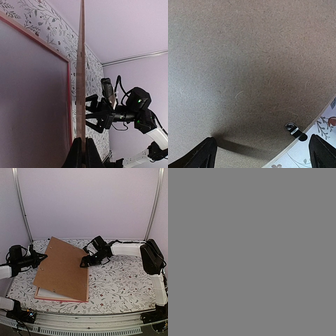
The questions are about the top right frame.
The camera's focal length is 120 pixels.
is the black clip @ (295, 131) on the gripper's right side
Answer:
yep
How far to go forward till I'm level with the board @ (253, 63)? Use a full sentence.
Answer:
The approach depth from the fingertips to the board @ (253, 63) is about 0.4 in.
